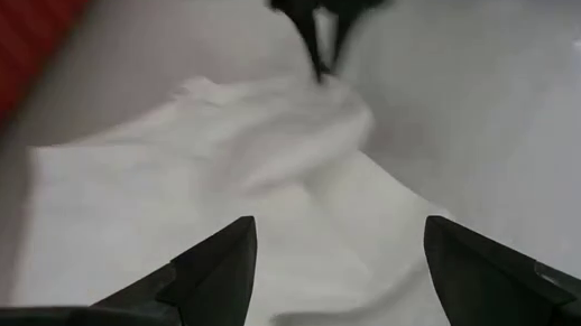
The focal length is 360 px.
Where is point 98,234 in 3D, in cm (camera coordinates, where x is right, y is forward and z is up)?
(-13.0, 24.9, -4.9)

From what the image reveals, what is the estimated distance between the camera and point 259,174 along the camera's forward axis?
0.257 m

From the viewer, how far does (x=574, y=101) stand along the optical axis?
0.835 feet

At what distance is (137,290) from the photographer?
64mm

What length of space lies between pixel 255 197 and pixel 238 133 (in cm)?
5.9

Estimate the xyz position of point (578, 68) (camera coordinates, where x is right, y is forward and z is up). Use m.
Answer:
(0.222, 0.270, 0.073)

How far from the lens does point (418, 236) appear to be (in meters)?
0.216

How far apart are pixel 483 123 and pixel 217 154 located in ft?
0.641

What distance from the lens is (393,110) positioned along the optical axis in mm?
273

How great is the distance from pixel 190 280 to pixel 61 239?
23.2 centimetres

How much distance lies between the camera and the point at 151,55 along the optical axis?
1.146ft

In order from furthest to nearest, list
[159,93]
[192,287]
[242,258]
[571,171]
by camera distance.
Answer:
[159,93] → [571,171] → [242,258] → [192,287]

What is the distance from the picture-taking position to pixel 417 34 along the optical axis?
0.315 meters

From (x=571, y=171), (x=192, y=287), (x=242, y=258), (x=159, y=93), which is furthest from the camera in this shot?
(x=159, y=93)

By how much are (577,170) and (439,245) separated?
19.8 cm

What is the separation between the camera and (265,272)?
0.218 m

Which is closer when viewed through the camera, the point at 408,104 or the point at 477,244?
the point at 477,244

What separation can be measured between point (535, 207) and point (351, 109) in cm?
14.0

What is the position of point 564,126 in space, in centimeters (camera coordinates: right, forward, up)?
(19.2, 24.4, 2.6)

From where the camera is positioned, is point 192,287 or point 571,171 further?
point 571,171

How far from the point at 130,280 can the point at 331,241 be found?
0.128 metres

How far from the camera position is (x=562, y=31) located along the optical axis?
293 mm
